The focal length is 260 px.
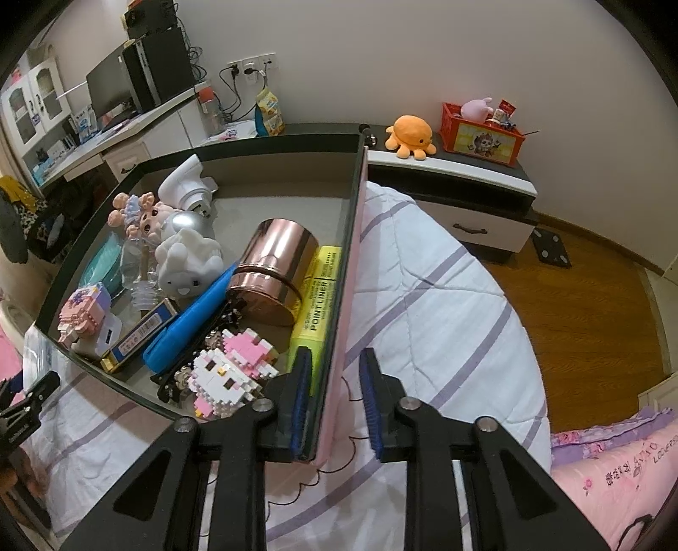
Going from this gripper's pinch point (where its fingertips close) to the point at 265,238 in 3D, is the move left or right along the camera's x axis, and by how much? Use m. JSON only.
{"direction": "left", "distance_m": 0.042}

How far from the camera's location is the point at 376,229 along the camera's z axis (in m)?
0.20

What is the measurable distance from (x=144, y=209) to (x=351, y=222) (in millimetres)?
189

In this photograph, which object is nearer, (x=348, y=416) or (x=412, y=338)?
(x=348, y=416)

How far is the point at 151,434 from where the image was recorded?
0.13 m

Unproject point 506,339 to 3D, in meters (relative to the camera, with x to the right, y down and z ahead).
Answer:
(0.117, 0.033, 0.146)

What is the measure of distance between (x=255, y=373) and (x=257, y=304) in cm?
3.9

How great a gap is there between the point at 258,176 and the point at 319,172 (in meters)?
0.06

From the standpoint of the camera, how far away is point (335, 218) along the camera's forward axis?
21.5cm

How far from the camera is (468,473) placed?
54 millimetres

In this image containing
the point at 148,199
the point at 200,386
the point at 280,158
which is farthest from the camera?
the point at 280,158

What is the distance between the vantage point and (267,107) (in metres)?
0.88

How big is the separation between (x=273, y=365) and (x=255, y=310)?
0.04 metres

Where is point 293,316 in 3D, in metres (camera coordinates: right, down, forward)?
(-0.023, 0.015, 0.147)

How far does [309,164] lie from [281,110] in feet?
3.62

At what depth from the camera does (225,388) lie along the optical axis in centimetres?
11.8

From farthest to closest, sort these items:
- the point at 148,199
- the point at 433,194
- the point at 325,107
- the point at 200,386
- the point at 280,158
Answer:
the point at 325,107 → the point at 433,194 → the point at 280,158 → the point at 148,199 → the point at 200,386

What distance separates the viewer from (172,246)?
5.59 inches

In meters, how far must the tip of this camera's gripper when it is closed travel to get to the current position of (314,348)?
0.02

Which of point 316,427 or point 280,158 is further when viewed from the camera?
point 280,158

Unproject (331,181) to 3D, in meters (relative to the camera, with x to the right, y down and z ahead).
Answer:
(-0.002, -0.102, 0.231)

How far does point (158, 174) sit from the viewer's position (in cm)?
24.1

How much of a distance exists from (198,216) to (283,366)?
0.13m

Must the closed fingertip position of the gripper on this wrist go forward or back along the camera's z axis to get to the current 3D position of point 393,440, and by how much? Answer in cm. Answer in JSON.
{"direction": "back", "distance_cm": 6.5}

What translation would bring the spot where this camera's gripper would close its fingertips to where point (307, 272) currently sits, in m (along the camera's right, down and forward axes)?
(-0.017, -0.047, 0.026)

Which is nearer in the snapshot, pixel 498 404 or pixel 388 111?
pixel 498 404

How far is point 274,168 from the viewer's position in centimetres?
22.9
